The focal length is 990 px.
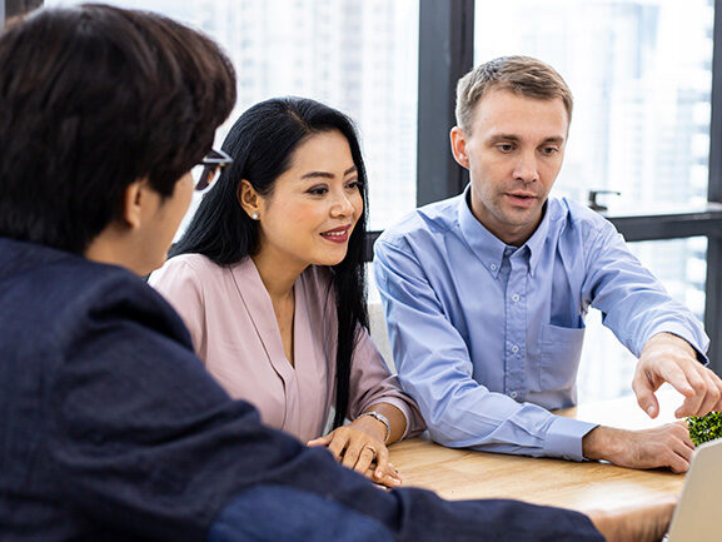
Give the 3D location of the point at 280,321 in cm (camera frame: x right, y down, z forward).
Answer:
(-15, 10, 191)

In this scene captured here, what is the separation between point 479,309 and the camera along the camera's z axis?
2.08 meters

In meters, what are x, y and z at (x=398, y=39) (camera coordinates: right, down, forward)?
(0.11, -0.69, 2.93)

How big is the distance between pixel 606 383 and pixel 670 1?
4.63 ft

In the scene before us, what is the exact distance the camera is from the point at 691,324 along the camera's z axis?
187 cm

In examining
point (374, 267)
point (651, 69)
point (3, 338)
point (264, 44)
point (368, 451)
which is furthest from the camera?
point (651, 69)

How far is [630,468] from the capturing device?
1598mm

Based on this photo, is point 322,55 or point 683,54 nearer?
point 322,55

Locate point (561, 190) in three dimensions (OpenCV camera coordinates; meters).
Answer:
(0.67, -0.27, 3.31)

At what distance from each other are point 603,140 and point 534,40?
48 cm

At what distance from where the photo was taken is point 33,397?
0.81 meters

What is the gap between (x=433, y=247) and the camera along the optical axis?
2.11 m

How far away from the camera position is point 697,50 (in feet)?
11.9

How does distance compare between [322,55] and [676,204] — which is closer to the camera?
[322,55]

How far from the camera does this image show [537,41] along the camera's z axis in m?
3.18

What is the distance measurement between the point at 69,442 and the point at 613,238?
165 cm

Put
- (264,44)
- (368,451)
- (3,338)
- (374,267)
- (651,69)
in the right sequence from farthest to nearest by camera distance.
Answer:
(651,69) → (264,44) → (374,267) → (368,451) → (3,338)

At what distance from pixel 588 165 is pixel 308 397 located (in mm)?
1871

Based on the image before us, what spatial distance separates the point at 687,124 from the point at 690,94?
4.4 inches

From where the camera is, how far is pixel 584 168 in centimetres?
339

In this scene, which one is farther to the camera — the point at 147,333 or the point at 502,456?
the point at 502,456

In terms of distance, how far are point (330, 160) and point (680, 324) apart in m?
0.73

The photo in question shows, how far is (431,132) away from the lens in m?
2.89
